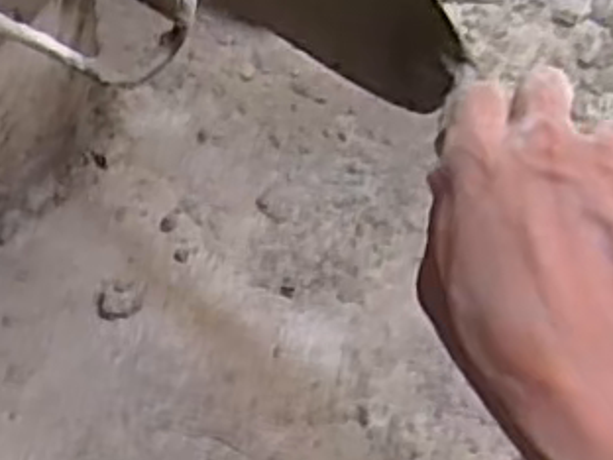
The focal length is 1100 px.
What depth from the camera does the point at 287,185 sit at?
0.657 metres

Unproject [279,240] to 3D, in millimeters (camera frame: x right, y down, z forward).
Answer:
(-17, 7, 639)

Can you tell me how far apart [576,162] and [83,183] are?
356mm

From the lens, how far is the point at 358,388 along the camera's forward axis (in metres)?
0.599

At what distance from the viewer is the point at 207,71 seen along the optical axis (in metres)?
0.687

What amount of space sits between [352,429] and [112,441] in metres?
0.128

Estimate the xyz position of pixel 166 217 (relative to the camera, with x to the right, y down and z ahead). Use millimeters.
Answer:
(-83, -7, 639)

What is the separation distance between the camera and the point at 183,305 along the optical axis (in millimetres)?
615

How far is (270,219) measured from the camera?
0.646 metres

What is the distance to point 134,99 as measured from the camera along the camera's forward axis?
0.671m

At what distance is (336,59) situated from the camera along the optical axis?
0.488m

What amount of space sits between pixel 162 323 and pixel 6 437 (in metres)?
0.105

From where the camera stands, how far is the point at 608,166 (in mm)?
357

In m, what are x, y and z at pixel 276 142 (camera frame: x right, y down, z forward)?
(-0.020, -0.053, 0.670)

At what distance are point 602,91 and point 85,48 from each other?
322 millimetres

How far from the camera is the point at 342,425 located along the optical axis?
23.21 inches
